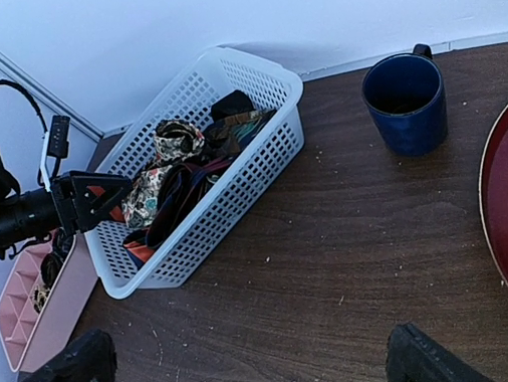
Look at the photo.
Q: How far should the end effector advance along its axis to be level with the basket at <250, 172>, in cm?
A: around 30.2 cm
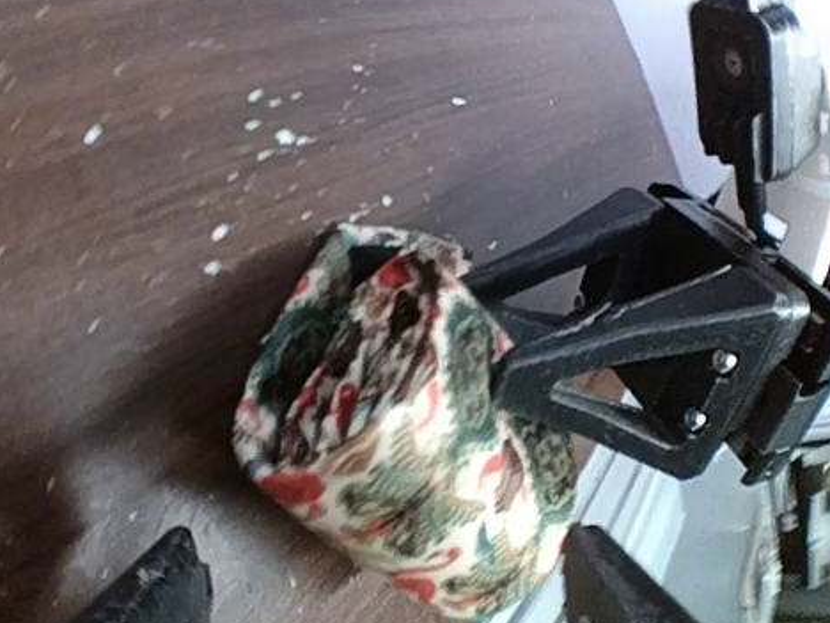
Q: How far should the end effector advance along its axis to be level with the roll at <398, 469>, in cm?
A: around 2.2 cm
